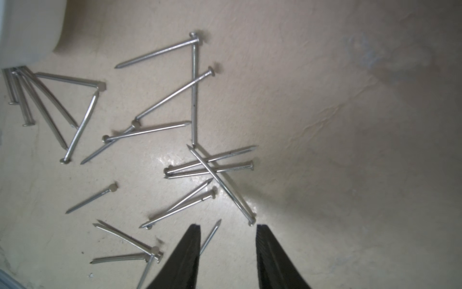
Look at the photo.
**Question:** Could you estimate how far the nail at (249, 215) is from the fingertips of the gripper? Answer in centimeters. A rough figure will do.
**Answer:** 3

